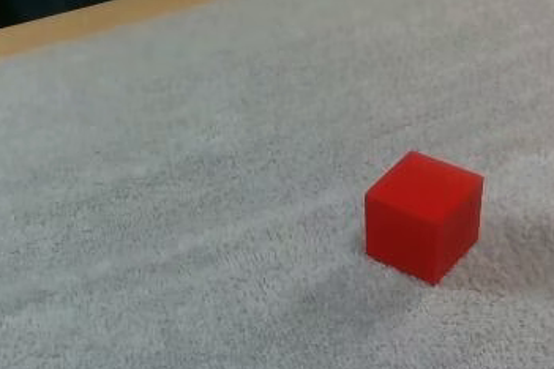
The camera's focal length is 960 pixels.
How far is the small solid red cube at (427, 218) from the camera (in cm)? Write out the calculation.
Physical span ≈ 5.5 cm
Edge pixels: (367, 196), (477, 237)
Span in the image = √((477 − 367)² + (237 − 196)²) = 117 px
Distance from the camera = focal length × physical span ÷ span in the image = 960 × 5.5 ÷ 117 = 45.1 cm
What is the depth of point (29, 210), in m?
0.502
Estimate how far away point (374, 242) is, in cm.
43.8
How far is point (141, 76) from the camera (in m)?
0.575
